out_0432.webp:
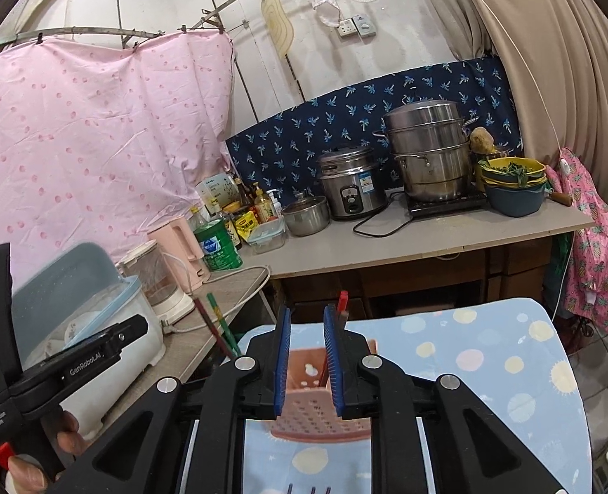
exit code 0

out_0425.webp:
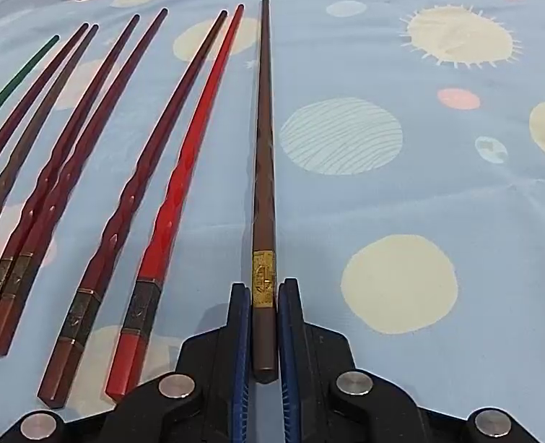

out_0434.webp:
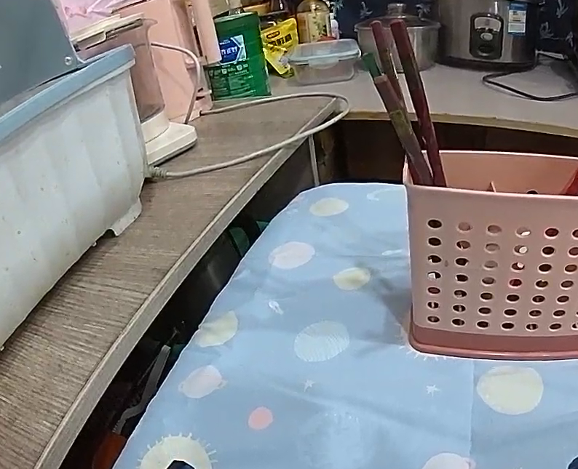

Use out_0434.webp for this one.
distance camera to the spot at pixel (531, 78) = 83 centimeters
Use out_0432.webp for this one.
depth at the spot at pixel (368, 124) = 101 centimeters
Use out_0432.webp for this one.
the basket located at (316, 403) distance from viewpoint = 24 centimeters
